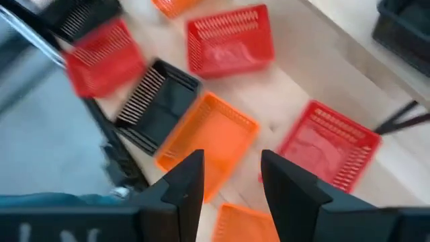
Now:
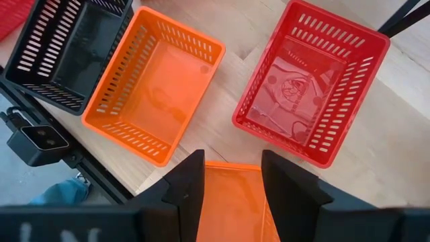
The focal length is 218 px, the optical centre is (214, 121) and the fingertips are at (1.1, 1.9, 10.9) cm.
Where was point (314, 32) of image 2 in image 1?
[328, 121]
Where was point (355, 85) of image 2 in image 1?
[358, 163]
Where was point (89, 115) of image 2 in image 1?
[159, 157]
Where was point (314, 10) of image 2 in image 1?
[326, 109]
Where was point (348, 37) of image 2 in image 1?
[354, 130]
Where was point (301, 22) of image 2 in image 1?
[319, 114]
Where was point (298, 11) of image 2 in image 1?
[316, 107]
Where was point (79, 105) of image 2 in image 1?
[153, 148]
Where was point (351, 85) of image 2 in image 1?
[355, 163]
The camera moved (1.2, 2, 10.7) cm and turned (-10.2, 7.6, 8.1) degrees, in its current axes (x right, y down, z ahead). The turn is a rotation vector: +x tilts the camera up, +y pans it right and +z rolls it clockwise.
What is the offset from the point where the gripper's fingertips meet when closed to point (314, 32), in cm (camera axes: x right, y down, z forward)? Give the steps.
In image 1: (328, 121)
Lens distortion: small
Without the rotation = (328, 121) rotated by (10.2, -7.6, -8.1) degrees = (292, 69)
Disparity in y = 69 - 32 = 37 px
Pixels from centre = 69 - 121 = -52 px
Depth = (focal length × move down - pixels from centre × move ahead) / disparity = (218 × 2 - (-52) × 10.7) / 37 = (436 - (-556.4)) / 37 = 992.4 / 37 = 26.8 cm
Right of the camera = (x - centre x) × depth / focal length = (314 - 214) × 26.8 / 218 = 12.3 cm
Down from the camera = (y - centre y) × depth / focal length = (32 - 121) × 26.8 / 218 = -10.9 cm
From the fingertips = (right, down, depth) - fingertips = (12.3, -10.9, 26.8) - (1.1, 1.9, 10.9) = (11.2, -12.8, 15.9) cm
Would the fingertips close on that exact spot? no
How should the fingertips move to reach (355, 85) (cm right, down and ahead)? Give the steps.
In image 1: (358, 163)
Lens distortion: small
Without the rotation = (358, 163) rotated by (10.2, -7.6, -8.1) degrees = (320, 105)
Disparity in x = 320 - 355 = -35 px
Pixels from centre = 320 - 214 = 106 px
Depth = (focal length × move right - pixels from centre × move ahead) / disparity = (218 × 1.2 - 106 × 10.7) / (-35) = (261.6 - 1134.2) / (-35) = -872.6 / (-35) = 24.9 cm
Right of the camera ≈ 16.3 cm
Down from the camera ≈ -4.2 cm
From the fingertips = (right, down, depth) - fingertips = (16.3, -4.2, 24.9) - (1.1, 1.9, 10.9) = (15.2, -6.1, 14.0) cm
Would the fingertips close on that exact spot? no
